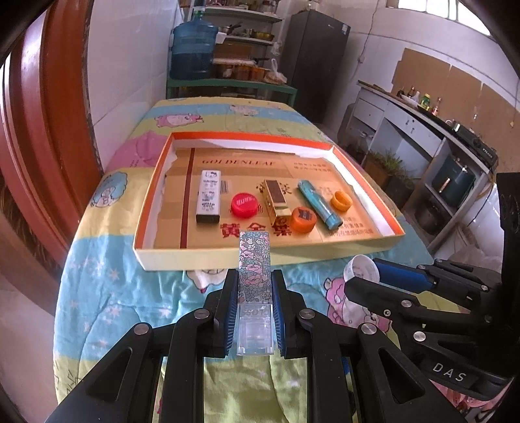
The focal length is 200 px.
(1) Please state how far the red bottle cap at column 244, row 204 has to travel left/right, up/down and forward/back, in directions relative to the camera, to get to the floral-patterned lighter at column 255, row 294. Use millimetres.
Solution: 12 right, 61 down, 104 back
(2) Is the red bottle cap at column 244, row 204 less than 10 mm wide from edge to edge?
Solution: no
(3) To end up at the red bottle cap at column 244, row 204, does the shallow orange-rimmed box at column 183, row 256 have to move farther from the camera or closer to it?
Solution: farther
